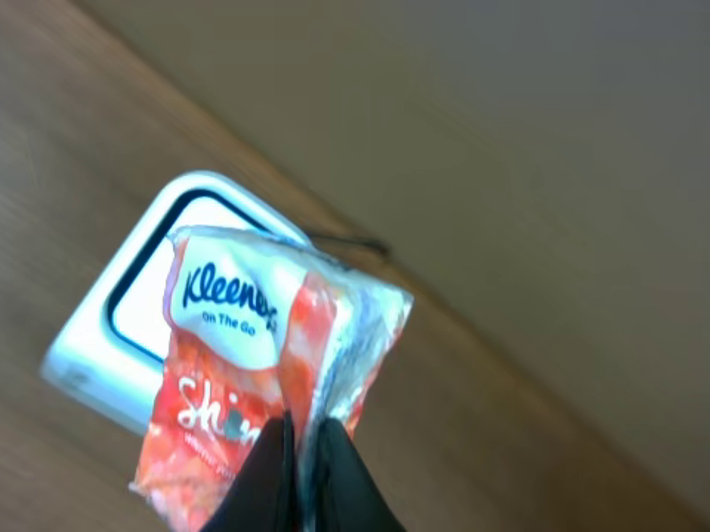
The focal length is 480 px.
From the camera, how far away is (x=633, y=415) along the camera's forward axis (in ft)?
1.373

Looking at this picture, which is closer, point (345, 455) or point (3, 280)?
point (345, 455)

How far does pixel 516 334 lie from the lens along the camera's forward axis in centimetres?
40.0

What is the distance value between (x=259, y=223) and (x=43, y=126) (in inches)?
6.33

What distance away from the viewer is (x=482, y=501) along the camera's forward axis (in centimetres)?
37.6

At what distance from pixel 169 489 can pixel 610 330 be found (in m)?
0.323

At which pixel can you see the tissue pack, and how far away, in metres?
[258,370], 0.096 metres

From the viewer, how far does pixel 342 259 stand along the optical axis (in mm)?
368

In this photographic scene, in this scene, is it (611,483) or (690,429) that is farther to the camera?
(611,483)

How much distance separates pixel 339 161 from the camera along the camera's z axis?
331mm

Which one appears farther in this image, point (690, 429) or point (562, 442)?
point (562, 442)

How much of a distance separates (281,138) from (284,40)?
0.076 meters

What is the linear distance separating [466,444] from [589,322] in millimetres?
129

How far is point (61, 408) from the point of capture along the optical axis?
0.239 meters

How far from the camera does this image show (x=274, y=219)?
0.798 ft

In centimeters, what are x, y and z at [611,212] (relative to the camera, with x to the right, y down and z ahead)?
(13.8, -2.9, 27.6)

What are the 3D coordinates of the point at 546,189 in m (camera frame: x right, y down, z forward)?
(0.107, -0.043, 0.282)

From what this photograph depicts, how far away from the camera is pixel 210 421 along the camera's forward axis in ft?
0.345
